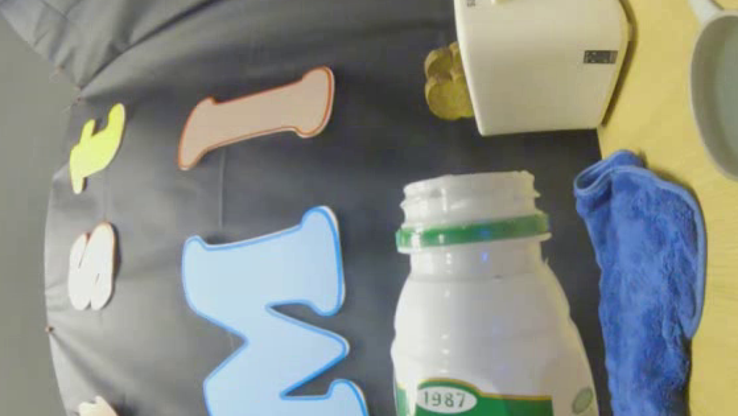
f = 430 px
point (205, 171) depth beyond point (516, 345): 25.5 inches
closer to viewer point (713, 60) vs point (706, 378): point (713, 60)
farther target (point (683, 53), point (284, 116)): point (284, 116)
point (681, 242) observed depth: 9.8 inches
d(point (205, 171), point (284, 116)): 7.1 inches
